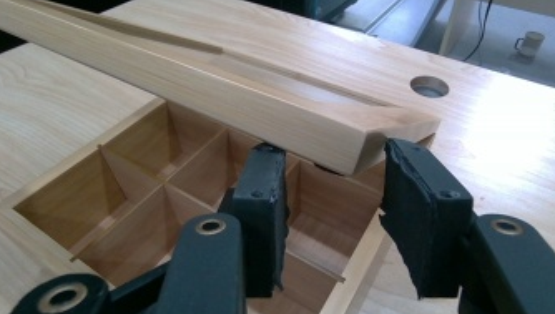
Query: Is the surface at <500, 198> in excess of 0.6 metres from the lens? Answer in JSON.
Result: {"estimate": false}
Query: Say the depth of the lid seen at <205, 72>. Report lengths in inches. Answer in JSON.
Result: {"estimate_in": 4.1}
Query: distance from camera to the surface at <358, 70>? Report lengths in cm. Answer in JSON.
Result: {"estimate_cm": 48.0}
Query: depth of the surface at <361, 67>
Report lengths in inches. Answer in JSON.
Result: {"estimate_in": 19.2}
